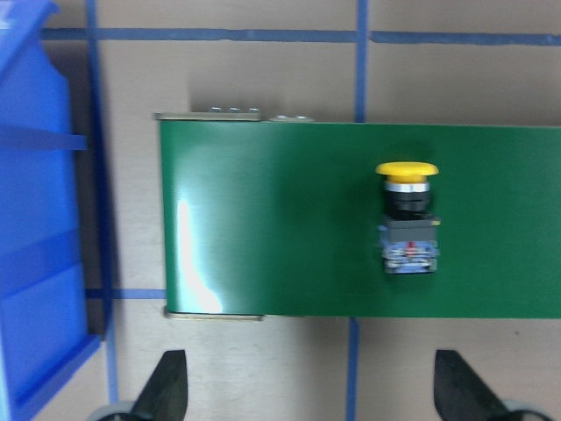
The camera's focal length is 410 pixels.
> Checking: how far is the spot at x=320, y=132 from my camera right now (millimeters)?
305 mm
> Give the depth of the spot at x=537, y=221 relative to the camera. In millimeters, please.
312 mm
> Which of the spot at x=392, y=158 or the spot at x=477, y=72 is the shorter distance from the camera?
The spot at x=392, y=158
> I want to know how far the spot at x=154, y=32 is from the camera. In millimeters, please.
362 mm
> Order the spot at x=136, y=241 and the spot at x=400, y=273 by distance to the camera: which is closest?
The spot at x=400, y=273
